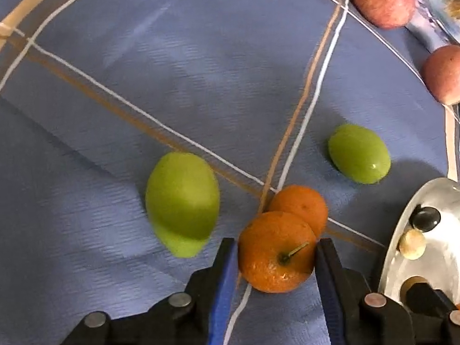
After rotating the image 180 degrees, is the small orange at column 277, row 243 on the right or left of the large green fruit at column 181, row 199?
left
If sunlight bounced off a mirror at the large green fruit at column 181, row 199 and landed on the small orange at column 277, row 243, which way in the frame would the reflected light travel, right or left?
right
